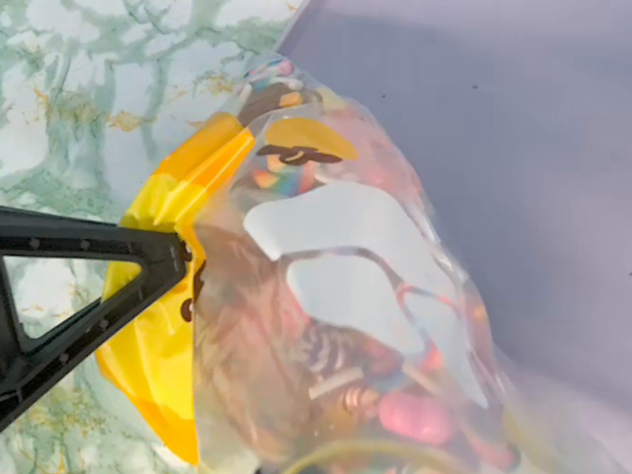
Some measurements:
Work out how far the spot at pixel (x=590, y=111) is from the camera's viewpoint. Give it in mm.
~256mm
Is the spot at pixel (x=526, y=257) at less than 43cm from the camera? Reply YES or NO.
YES
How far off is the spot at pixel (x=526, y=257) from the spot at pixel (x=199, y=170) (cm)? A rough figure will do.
~14cm
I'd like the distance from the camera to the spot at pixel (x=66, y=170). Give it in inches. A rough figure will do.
~14in
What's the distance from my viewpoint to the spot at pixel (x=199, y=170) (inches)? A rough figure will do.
~8in
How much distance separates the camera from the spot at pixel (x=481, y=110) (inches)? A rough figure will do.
~11in
